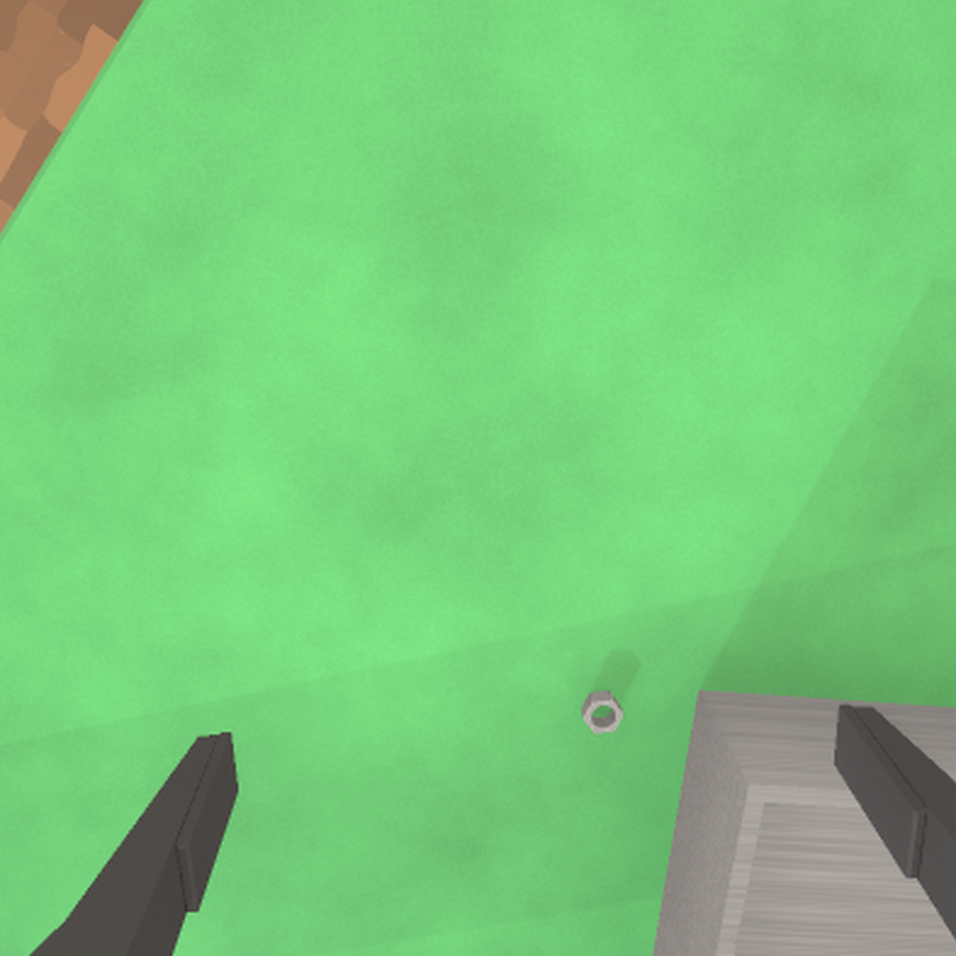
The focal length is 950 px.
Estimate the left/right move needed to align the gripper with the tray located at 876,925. Right by 4.4 inches
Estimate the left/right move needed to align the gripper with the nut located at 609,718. Right by 1.2 inches
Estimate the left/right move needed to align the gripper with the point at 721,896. Right by 2.0 inches
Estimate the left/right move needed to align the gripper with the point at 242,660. Left by 2.7 inches
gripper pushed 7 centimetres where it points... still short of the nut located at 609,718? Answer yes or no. Yes
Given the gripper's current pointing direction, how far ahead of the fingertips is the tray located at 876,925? About 3.7 inches
